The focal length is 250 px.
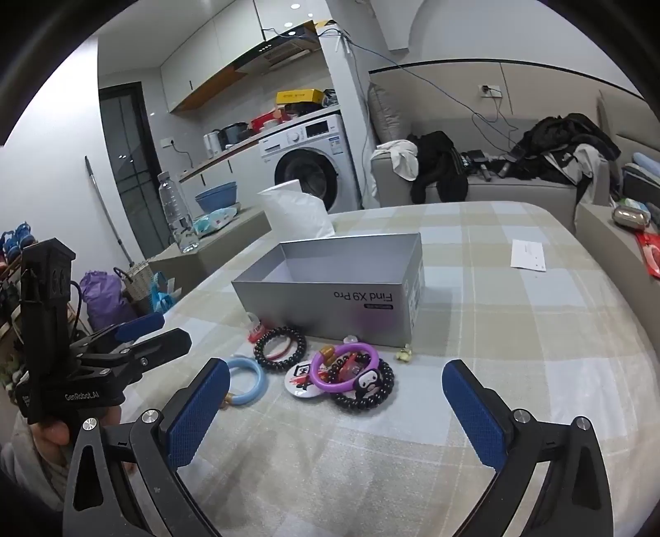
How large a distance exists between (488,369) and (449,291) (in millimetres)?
110

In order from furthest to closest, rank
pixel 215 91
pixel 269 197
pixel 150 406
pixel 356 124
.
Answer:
pixel 215 91 > pixel 356 124 > pixel 269 197 > pixel 150 406

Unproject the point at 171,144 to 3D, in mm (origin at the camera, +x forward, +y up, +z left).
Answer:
(1813, 1399, 1640)

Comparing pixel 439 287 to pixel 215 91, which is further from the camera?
pixel 215 91

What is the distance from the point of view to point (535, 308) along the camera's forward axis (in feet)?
0.63

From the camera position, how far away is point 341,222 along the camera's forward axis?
1.818 ft

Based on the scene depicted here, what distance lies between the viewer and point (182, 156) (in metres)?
1.98

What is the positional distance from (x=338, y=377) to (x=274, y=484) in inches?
3.57

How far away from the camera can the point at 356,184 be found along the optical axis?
1.46m

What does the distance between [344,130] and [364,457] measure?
155.4cm

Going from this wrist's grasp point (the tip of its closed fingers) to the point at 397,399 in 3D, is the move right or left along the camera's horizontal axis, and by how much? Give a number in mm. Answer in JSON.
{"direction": "right", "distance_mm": 41}

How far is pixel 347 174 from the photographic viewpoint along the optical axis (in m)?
1.43

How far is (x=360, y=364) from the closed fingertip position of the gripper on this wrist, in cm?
6.0

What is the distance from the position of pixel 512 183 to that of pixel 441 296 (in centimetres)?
111.3

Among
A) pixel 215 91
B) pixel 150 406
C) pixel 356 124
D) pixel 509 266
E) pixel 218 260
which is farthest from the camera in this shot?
pixel 215 91

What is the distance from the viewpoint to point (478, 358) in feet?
0.56

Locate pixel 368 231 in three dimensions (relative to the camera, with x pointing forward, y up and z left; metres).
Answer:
(0.469, 0.105, -0.057)

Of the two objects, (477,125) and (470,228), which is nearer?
(470,228)

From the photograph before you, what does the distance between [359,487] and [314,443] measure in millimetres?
46

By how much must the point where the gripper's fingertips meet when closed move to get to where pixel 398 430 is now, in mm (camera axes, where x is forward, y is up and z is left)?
(14, -56, -38)

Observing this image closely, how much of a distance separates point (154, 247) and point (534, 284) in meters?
2.62

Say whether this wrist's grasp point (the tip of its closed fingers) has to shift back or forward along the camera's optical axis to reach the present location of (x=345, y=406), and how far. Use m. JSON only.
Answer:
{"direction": "forward", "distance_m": 0.033}

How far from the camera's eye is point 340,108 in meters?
1.22

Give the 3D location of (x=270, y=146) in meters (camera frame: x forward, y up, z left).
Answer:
(1.454, 0.924, 0.443)

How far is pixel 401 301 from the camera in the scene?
18.2 cm

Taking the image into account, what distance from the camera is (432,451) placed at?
123mm
